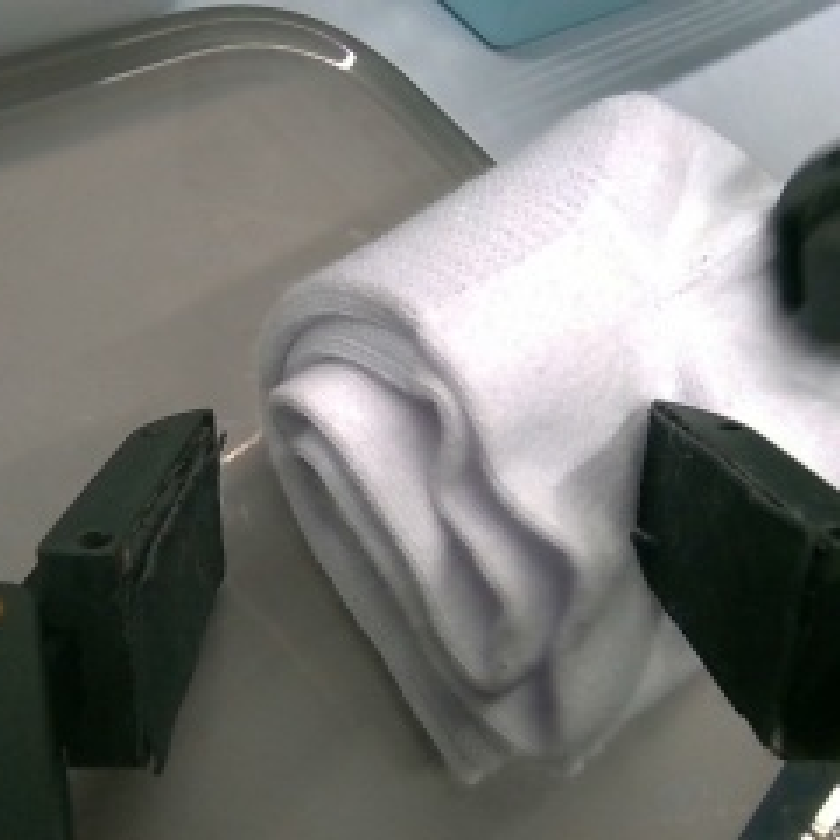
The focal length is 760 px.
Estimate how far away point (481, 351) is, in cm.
8.7
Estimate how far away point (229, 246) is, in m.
0.139
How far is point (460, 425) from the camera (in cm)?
8.1
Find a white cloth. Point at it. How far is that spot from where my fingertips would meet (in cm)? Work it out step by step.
Where the fingertips would meet: at (423, 463), depth ≈ 11.2 cm
White cloth: at (474, 355), depth ≈ 8.6 cm
Forward = object depth - fingertip depth = 8.6 - 11.2 = -2.6 cm
Right of the fingertips ≈ 0.3 cm
Down from the fingertips ≈ -1.4 cm
Distance = sqrt(forward^2 + right^2 + down^2) = sqrt((-2.6)^2 + 0.3^2 + (-1.4)^2) = 3.0 cm
